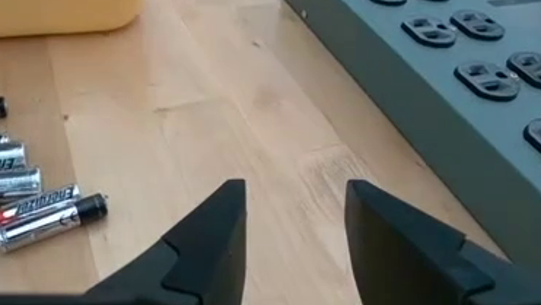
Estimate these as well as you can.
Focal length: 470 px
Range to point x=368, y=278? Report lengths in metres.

Estimated at 0.093m.

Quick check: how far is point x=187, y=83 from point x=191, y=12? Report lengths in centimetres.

The distance is about 8.7cm.

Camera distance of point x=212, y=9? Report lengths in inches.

The camera is 13.7in from point x=212, y=9.

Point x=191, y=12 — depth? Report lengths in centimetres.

It's about 34.0cm away.

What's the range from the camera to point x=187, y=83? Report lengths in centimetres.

Roughly 27.9cm.

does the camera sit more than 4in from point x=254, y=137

Yep

